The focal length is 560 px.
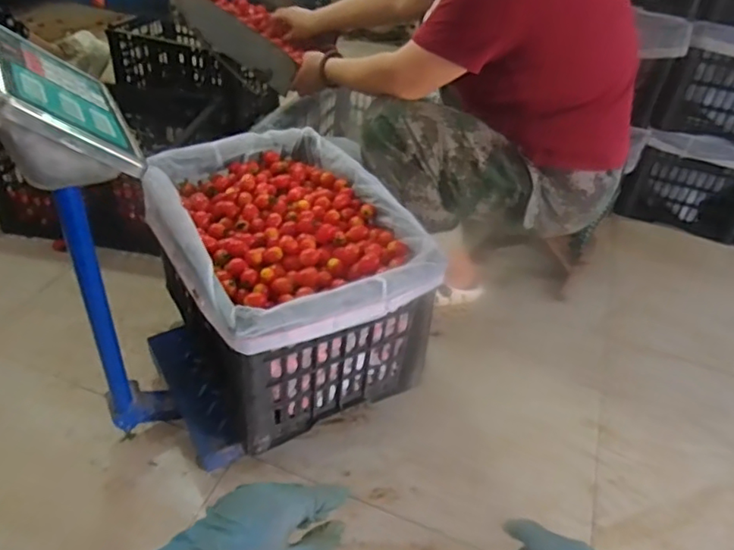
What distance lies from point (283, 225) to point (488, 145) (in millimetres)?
434

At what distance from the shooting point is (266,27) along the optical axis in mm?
1496

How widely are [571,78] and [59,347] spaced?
3.647ft

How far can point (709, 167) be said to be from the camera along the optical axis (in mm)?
1565

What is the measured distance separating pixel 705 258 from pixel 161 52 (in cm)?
184.9

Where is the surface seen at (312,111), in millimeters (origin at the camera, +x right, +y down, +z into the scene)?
(-149, -450, 1555)

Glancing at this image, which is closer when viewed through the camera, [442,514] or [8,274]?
[442,514]

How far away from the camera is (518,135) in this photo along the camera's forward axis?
1.052 meters

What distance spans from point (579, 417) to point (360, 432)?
1.431 ft

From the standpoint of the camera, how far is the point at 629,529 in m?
0.921

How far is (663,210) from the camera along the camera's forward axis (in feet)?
5.521

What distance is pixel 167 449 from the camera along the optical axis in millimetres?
975

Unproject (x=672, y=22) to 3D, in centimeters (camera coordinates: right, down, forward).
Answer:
(73.1, -60.6, 135.2)

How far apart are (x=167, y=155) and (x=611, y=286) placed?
41.72 inches

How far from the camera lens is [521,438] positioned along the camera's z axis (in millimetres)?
1065

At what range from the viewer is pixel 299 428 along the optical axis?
910 millimetres

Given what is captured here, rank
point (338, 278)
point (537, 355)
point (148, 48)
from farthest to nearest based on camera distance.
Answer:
point (148, 48) > point (537, 355) > point (338, 278)

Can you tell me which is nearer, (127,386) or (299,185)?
(127,386)

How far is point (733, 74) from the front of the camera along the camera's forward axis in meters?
1.398

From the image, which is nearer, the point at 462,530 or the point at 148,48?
the point at 462,530

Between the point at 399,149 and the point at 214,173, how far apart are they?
1.151 feet

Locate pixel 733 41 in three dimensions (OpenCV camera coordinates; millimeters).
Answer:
(875, -558, 1347)

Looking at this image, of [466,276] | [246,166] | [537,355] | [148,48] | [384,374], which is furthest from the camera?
[148,48]
